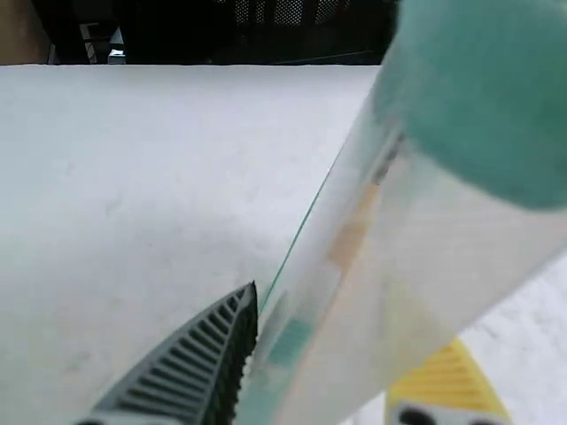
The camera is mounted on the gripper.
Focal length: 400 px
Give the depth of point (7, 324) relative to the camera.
It's about 226 mm away.
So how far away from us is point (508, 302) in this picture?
It's about 277 mm away.
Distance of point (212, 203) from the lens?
I'd say 305 mm.
